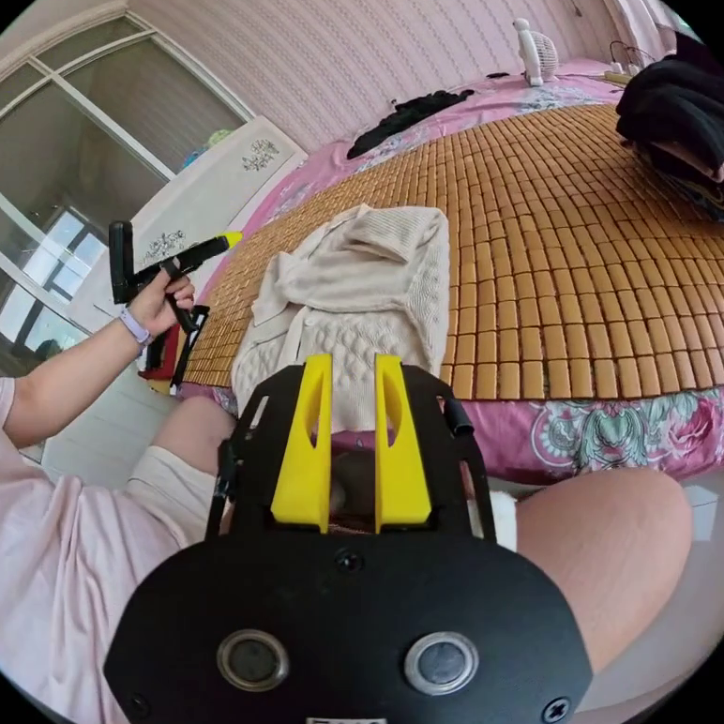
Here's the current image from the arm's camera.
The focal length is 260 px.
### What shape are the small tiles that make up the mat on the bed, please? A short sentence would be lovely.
The tiles are rectangular.

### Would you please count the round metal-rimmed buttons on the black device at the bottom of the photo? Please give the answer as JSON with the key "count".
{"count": 2}

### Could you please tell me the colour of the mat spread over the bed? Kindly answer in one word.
Brown

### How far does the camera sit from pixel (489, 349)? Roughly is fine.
Pixel (489, 349) sits about 28 centimetres away.

